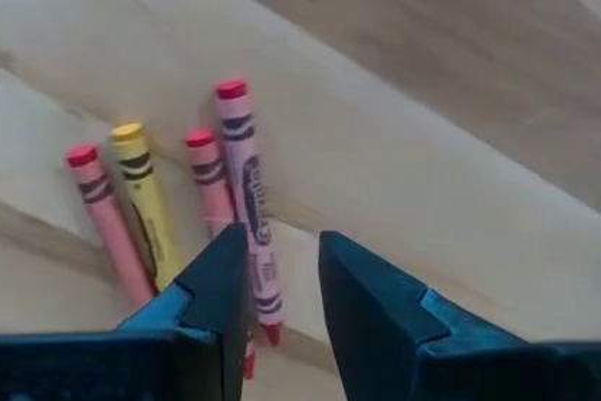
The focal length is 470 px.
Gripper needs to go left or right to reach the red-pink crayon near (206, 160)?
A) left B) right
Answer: A
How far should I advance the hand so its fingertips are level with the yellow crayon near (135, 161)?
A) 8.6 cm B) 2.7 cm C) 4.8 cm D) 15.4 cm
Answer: B
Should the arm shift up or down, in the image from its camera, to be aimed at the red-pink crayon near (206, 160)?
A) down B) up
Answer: B
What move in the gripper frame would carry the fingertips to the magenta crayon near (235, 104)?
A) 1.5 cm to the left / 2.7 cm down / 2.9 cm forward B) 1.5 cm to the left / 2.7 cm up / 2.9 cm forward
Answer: B
